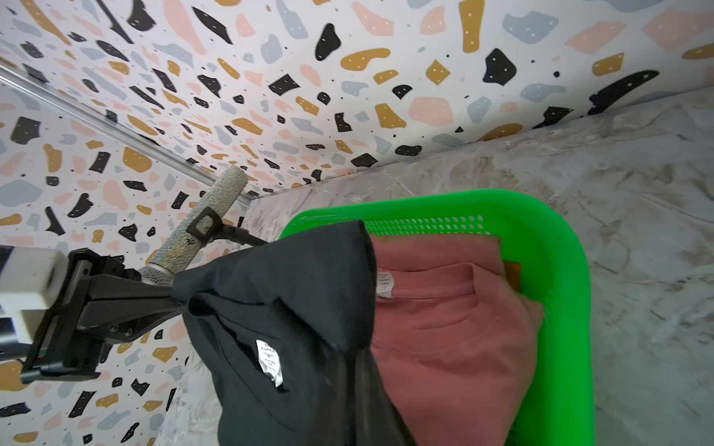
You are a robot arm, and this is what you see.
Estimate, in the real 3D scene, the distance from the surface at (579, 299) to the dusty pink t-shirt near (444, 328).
10.6 cm
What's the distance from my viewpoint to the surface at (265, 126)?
49.1 cm
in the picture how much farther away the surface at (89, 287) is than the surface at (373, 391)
14.3 cm
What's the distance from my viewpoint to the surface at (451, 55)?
27.0 cm
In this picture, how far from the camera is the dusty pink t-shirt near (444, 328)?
22.7 cm
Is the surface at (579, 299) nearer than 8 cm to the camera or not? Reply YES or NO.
NO
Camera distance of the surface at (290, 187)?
71.6 cm
